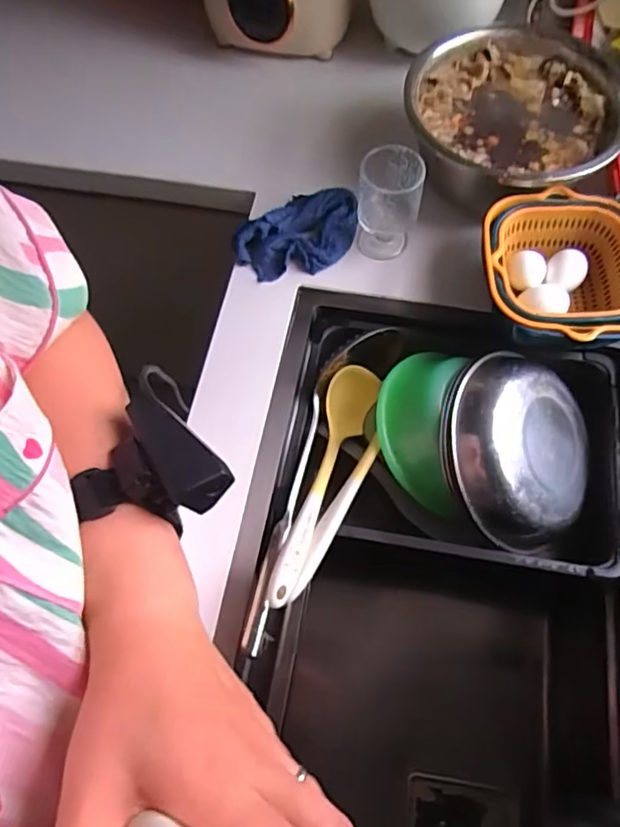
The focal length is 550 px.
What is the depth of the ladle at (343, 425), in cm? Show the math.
Opposite edges: (363, 367), (267, 605)
True size ~ 27.0 cm
Size in the image = sqrt((363 - 267)**2 + (605 - 367)**2) = 257 px
Distance = focal length * true size / size in the image = 550 * 27.0 / 257 = 57.8 cm
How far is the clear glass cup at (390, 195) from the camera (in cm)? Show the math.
Opposite edges: (395, 143), (383, 260)
True size ~ 13.5 cm
Size in the image = sqrt((395 - 383)**2 + (260 - 143)**2) = 118 px
Distance = focal length * true size / size in the image = 550 * 13.5 / 118 = 62.9 cm
